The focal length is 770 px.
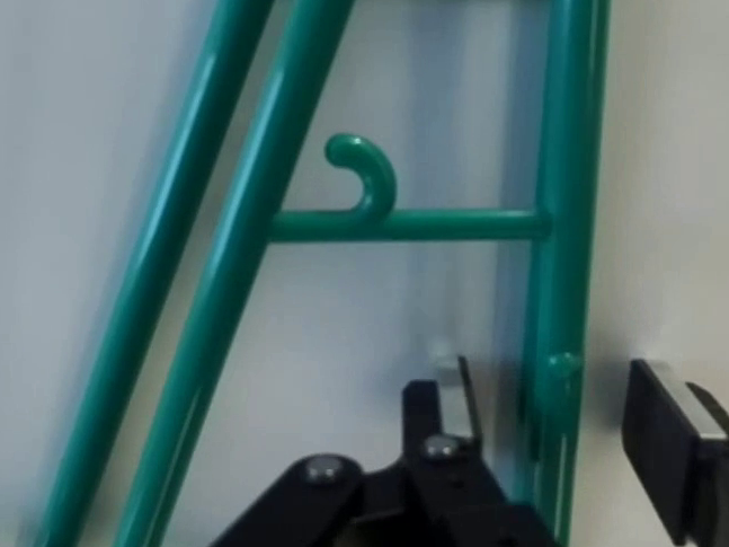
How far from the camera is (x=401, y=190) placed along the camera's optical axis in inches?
6.09

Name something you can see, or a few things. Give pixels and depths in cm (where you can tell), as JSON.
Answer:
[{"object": "small hook", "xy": [365, 175], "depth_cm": 14.9}, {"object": "long hanger bar", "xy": [574, 158]}]

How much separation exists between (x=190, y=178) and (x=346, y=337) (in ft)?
0.146

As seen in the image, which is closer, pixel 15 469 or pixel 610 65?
pixel 610 65

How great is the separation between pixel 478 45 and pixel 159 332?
0.087 m

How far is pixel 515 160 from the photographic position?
152mm

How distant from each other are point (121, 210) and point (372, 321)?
55 mm

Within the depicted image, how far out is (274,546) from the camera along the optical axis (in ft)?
0.336

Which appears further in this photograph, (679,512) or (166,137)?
(166,137)

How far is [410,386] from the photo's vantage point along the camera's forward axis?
5.94 inches

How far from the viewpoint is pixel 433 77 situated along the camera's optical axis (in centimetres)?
14.9

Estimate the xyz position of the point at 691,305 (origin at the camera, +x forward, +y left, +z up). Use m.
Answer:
(0.158, -0.068, -0.007)

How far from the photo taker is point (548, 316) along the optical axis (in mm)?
152

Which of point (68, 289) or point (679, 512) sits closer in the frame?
point (679, 512)

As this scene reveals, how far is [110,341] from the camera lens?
0.160 meters

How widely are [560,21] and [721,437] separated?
3.11 inches

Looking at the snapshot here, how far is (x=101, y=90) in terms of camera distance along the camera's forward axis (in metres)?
0.152

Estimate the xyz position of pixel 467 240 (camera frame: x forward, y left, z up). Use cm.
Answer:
(15.2, -2.0, 0.6)
